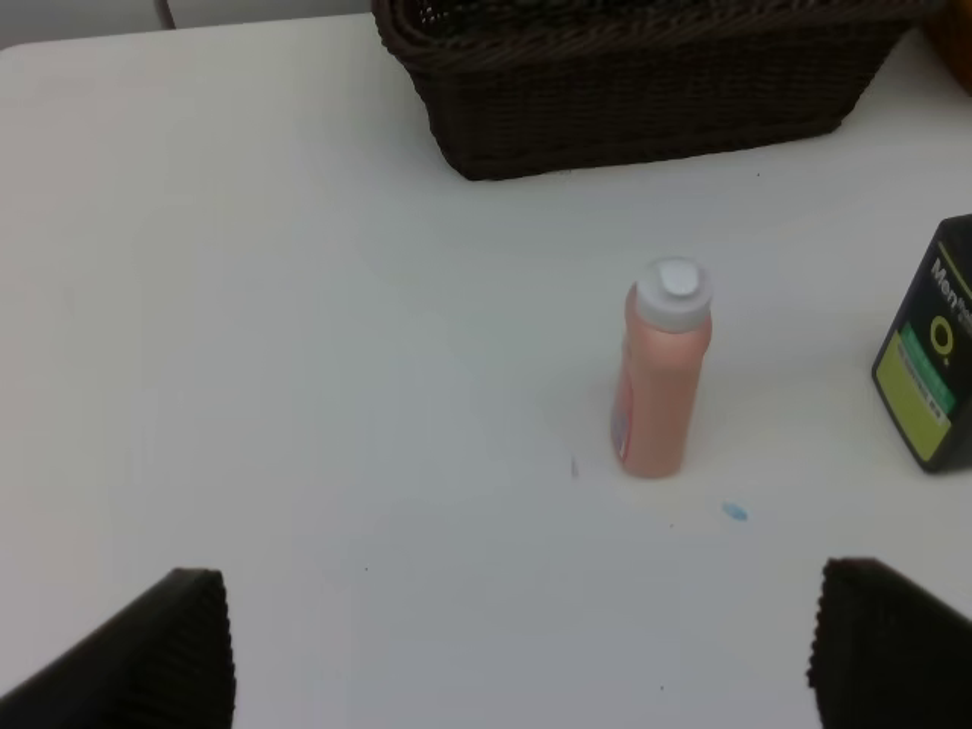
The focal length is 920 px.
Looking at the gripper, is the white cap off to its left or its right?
Right
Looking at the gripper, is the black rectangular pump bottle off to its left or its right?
Right
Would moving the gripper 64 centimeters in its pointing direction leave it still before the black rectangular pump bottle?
No
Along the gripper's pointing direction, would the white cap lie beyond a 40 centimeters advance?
No
